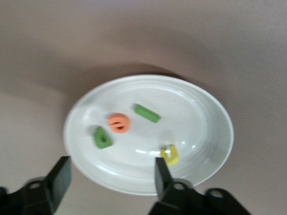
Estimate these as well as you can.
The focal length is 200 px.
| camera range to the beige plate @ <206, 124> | 24 centimetres |
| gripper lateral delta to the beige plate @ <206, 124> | 11 centimetres right |
